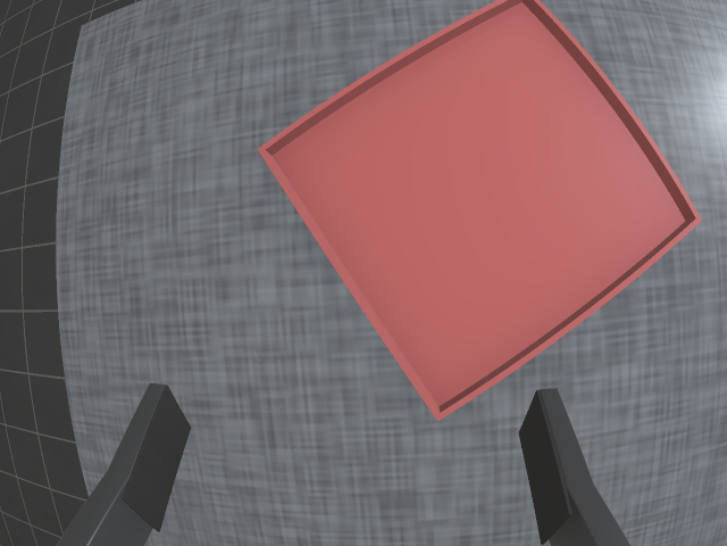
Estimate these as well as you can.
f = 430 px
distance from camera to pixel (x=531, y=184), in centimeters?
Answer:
Estimated at 21.2 cm.
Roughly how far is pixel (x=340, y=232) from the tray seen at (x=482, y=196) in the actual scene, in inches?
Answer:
Estimated: 3.0 in.
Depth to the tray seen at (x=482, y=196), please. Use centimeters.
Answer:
That's 21.5 cm.
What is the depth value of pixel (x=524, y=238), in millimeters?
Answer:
The depth is 212 mm.
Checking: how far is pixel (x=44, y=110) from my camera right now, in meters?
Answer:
That's 0.262 m.
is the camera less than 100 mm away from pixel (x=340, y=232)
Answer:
No
